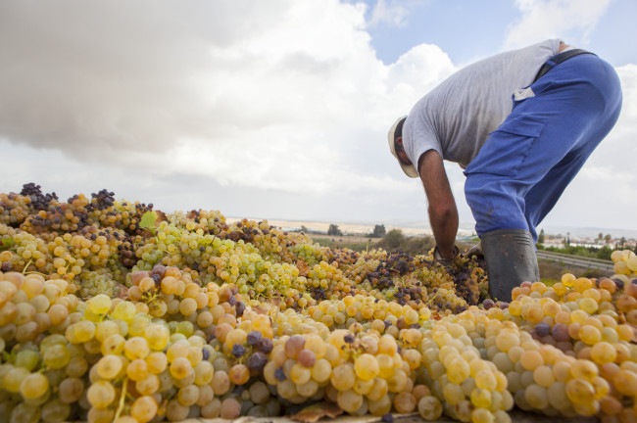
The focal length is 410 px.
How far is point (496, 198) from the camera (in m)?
1.110
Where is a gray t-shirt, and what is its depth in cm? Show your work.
Location: (471, 104)
Edges: (407, 155), (560, 39)
Size in pixels = √((560 − 407)² + (155 − 39)²) = 192 px
True size ≈ 65.5 cm
Depth = focal length × true size ÷ size in pixels = 410 × 65.5 ÷ 192 = 139.9 cm
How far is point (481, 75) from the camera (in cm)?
137.2
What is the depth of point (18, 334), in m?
0.507
